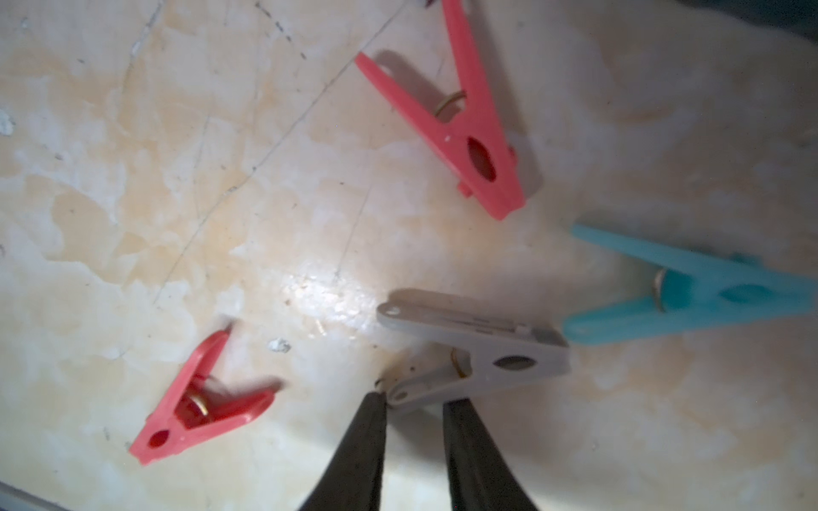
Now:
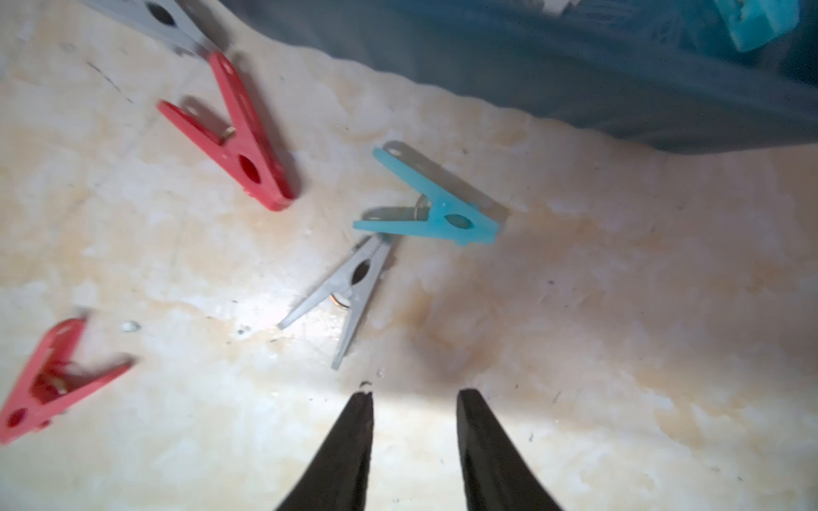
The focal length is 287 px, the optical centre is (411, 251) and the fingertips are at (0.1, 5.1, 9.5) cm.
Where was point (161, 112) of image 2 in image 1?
[361, 70]
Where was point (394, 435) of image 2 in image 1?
out of view
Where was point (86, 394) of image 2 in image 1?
[231, 424]
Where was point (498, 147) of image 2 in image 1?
out of view
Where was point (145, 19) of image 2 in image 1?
out of view
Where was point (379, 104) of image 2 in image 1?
[670, 63]
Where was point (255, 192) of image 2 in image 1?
[482, 190]
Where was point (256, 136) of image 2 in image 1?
[494, 110]
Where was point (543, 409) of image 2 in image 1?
out of view
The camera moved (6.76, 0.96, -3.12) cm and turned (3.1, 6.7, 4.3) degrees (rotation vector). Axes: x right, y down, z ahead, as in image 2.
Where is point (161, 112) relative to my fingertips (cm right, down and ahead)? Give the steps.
In image 1: (361, 70)
Lens distortion: small
Without the rotation = (361, 70) rotated by (-3.1, -6.7, -4.3) degrees = (315, 91)
Shift in x = 315 - 161 = 154 px
Pixels from centre = 315 - 411 = -96 px
Depth = (focal length * move right - pixels from centre * move ahead) / shift = (287 * 6.76 - (-96) * (-3.12)) / 154 = (1940.12 - 299.52) / 154 = 1640.6 / 154 = 10.7 cm
Right of the camera ~ -9.4 cm
Down from the camera ~ -4.8 cm
From the fingertips = (right, down, depth) - fingertips = (-9.4, -4.8, 10.7) - (0.1, 5.1, 9.5) = (-9.5, -9.9, 1.2) cm
Would closing now pinch that exact spot? no
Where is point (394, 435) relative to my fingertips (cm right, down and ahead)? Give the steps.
In image 1: out of view, so can't triangulate
Depth by eye ~ 13.2 cm
Right of the camera ~ -0.8 cm
Down from the camera ~ 7.9 cm
From the fingertips = (right, down, depth) - fingertips = (-0.8, 7.9, 13.2) - (0.1, 5.1, 9.5) = (-0.9, 2.8, 3.7) cm
Would closing now pinch that exact spot? no
